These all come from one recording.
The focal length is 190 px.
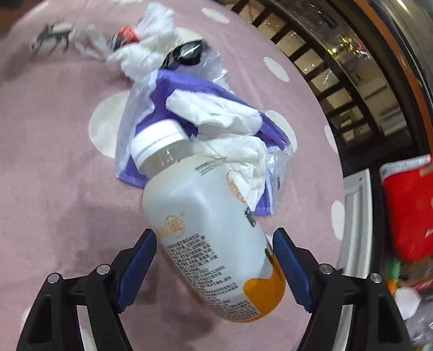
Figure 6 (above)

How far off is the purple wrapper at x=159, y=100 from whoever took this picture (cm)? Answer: 12.3
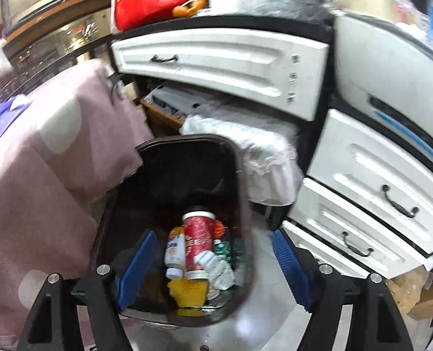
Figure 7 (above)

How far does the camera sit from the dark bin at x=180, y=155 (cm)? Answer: 36.9
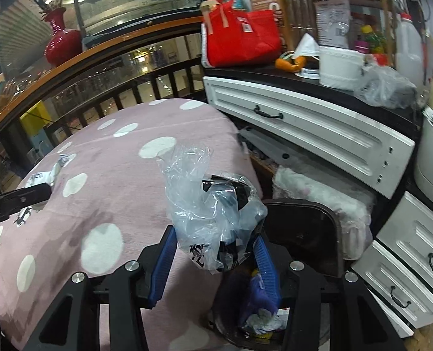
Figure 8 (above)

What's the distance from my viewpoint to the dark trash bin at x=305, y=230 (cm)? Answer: 41.2
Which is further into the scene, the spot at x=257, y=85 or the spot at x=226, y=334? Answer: spot at x=257, y=85
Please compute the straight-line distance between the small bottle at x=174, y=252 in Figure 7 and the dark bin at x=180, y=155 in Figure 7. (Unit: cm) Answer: 23.7
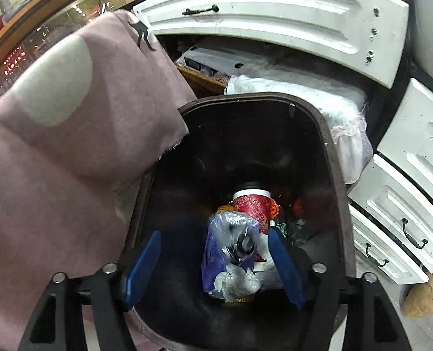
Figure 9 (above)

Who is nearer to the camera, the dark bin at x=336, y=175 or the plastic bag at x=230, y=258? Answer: dark bin
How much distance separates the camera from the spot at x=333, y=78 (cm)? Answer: 31.4
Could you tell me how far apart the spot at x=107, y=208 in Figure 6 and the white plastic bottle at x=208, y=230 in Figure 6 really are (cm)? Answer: 8.0
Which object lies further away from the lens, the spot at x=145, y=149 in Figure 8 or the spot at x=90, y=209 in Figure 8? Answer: spot at x=145, y=149 in Figure 8
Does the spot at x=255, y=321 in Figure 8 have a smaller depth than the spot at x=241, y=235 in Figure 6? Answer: No
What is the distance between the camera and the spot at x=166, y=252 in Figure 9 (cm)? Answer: 22.8
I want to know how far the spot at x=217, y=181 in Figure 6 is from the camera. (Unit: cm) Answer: 10.4
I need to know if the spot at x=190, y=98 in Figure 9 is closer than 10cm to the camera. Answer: No
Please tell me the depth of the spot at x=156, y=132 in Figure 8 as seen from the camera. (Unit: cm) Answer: 37.8
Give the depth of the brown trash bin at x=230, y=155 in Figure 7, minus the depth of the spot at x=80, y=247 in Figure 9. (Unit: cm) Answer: 22.1
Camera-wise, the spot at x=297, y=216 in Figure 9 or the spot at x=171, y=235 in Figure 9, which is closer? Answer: spot at x=171, y=235 in Figure 9
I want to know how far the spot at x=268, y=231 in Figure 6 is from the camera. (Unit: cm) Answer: 18.9
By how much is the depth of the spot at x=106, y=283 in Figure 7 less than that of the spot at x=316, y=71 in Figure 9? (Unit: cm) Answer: 28.3
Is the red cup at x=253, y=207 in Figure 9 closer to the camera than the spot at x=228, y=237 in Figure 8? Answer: No
